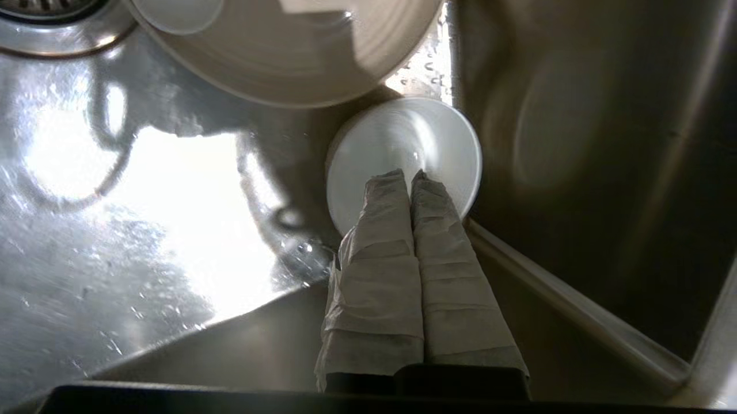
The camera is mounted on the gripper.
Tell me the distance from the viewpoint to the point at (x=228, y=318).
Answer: ~29.7 centimetres
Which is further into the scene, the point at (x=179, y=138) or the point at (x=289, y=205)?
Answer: the point at (x=289, y=205)
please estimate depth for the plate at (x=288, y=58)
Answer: ~24.3 centimetres
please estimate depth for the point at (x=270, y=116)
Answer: ~26.0 centimetres
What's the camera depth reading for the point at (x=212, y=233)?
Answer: ~27.3 centimetres
